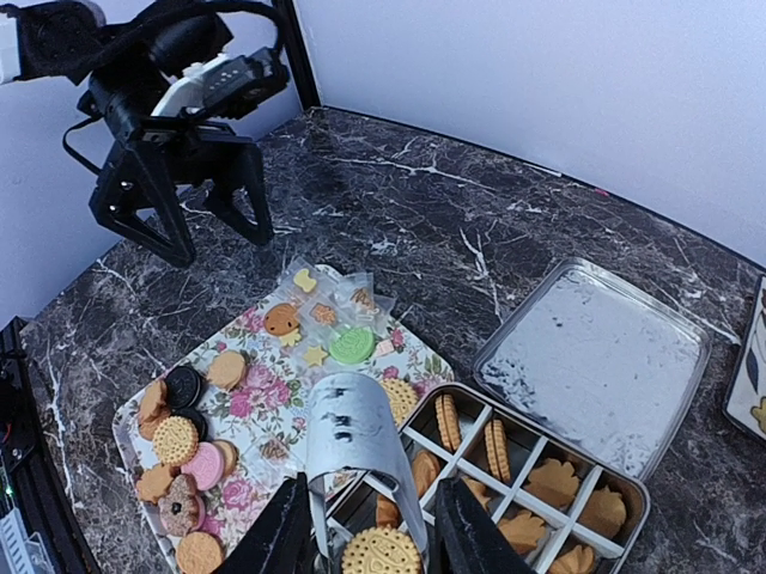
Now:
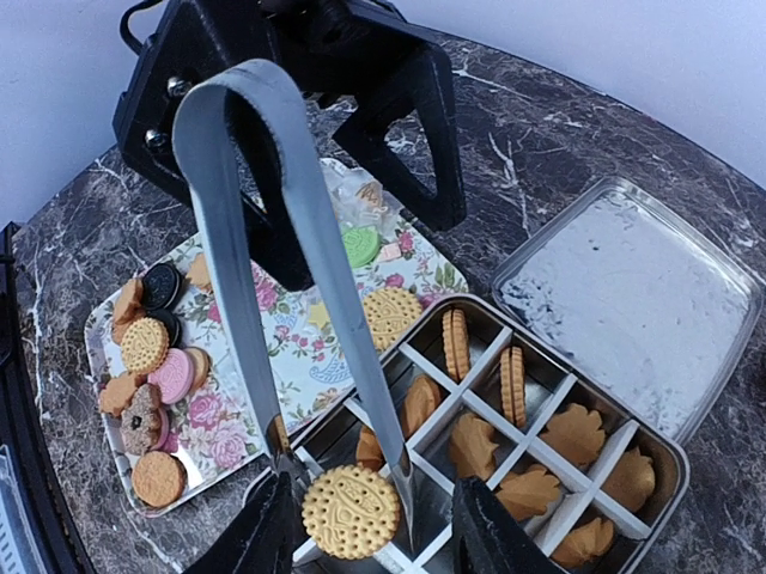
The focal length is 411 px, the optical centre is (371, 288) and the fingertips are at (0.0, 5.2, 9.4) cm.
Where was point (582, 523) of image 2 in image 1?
[565, 551]
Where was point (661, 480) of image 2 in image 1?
[631, 509]
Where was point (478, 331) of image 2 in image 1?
[465, 409]
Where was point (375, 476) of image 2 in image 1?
[400, 534]
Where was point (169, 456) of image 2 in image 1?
[209, 535]
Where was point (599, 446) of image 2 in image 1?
[574, 490]
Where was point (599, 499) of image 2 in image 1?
[576, 530]
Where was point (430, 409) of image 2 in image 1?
[432, 477]
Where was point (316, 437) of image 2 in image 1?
[342, 508]
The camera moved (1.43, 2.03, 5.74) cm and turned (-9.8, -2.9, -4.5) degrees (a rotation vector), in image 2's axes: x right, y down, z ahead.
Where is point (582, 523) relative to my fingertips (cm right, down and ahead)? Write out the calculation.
In image 1: (565, 551)
Lens distortion: too large to triangulate
Depth ≈ 17.2 cm
Right of the camera ≈ 11.1 cm
Down from the camera ≈ 12.4 cm
Offset = (right, down, depth) − fingertips = (11.1, 12.4, 17.2) − (0.0, 5.2, 9.4) = (11.1, 7.2, 7.8) cm
Between the fingers? no
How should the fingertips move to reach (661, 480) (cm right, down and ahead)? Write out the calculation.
In image 1: (631, 509)
Lens distortion: too large to triangulate
Depth ≈ 18.1 cm
Right of the camera ≈ 17.0 cm
Down from the camera ≈ 11.3 cm
Offset = (right, down, depth) − fingertips = (17.0, 11.3, 18.1) − (0.0, 5.2, 9.4) = (17.0, 6.1, 8.7) cm
Between the fingers? no
